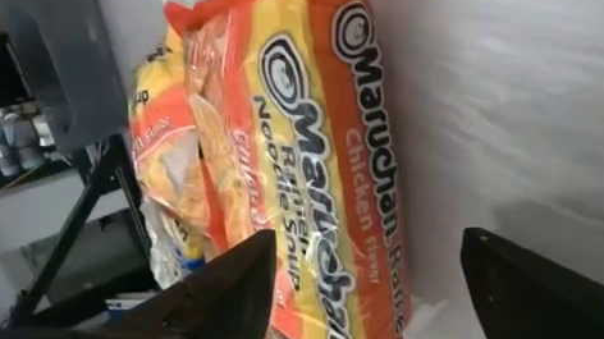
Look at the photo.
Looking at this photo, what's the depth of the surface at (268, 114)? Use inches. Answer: 4 inches.
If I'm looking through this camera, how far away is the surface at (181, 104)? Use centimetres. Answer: Around 19 centimetres.
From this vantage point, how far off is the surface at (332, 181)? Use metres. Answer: It's about 0.10 metres away.
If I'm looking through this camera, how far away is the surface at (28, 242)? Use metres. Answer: I'd estimate 4.73 metres.
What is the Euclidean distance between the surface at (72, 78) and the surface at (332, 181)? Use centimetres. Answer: Approximately 43 centimetres.
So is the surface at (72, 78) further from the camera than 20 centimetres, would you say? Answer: yes
